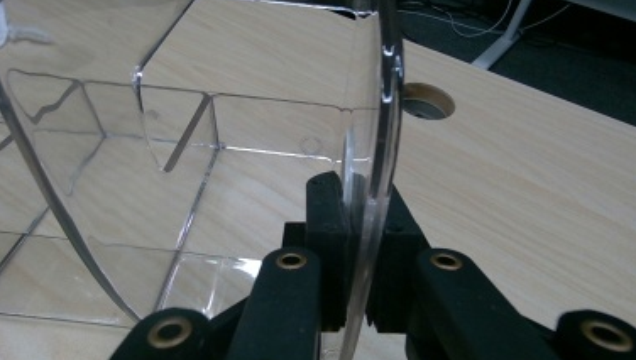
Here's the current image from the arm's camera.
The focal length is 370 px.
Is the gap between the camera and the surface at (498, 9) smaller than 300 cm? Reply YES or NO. YES.
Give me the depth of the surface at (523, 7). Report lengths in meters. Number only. 1.572
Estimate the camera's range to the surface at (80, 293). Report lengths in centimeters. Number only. 17.1
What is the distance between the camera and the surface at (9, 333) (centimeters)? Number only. 15.7
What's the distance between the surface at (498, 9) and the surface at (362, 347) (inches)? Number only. 80.1
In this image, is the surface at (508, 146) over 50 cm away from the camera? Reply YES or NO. NO.
